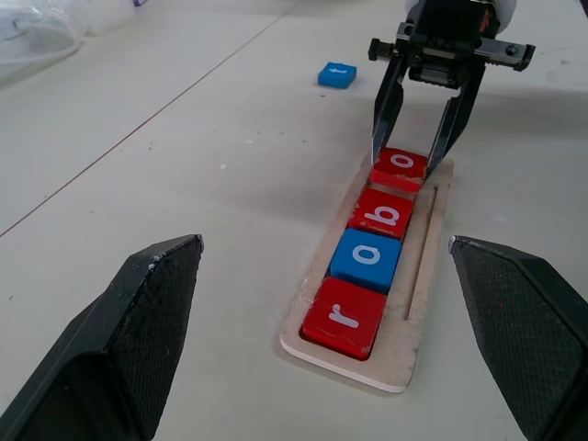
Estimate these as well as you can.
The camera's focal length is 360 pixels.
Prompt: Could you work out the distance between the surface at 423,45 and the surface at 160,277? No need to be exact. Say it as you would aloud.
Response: Twenty-one centimetres.

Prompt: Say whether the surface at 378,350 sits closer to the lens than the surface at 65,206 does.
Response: Yes.

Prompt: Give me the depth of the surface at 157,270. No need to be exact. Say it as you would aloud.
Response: Seven centimetres.

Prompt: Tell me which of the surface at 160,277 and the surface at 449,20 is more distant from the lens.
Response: The surface at 449,20.

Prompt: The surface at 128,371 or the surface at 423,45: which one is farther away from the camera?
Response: The surface at 423,45.

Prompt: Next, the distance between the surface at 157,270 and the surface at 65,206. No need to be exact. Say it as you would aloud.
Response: Twenty centimetres.

